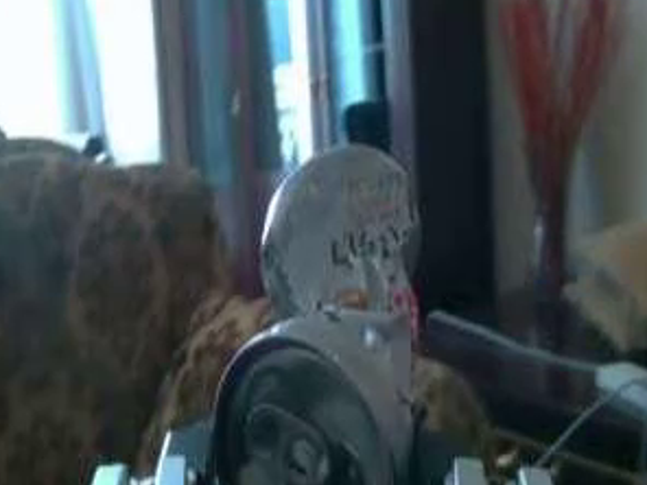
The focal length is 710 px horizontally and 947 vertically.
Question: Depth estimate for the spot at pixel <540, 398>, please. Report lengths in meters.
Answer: 1.675 meters

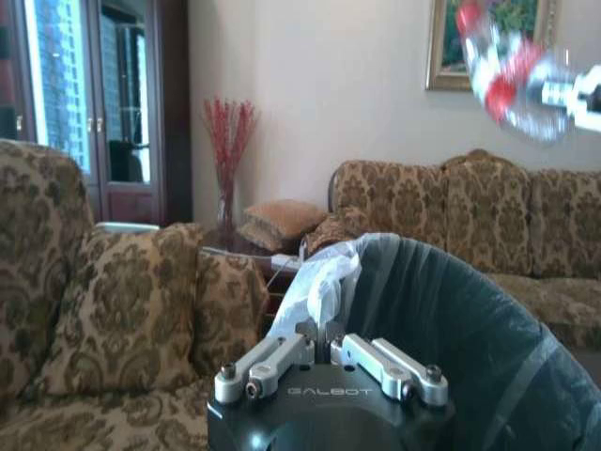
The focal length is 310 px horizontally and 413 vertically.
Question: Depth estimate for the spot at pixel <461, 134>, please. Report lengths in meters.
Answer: 2.278 meters

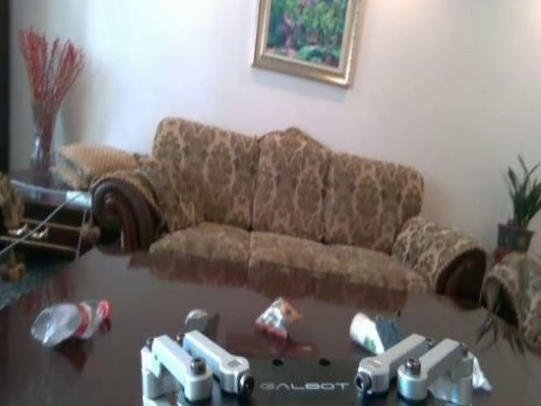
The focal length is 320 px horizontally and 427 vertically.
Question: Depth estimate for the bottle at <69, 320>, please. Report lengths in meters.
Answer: 0.685 meters

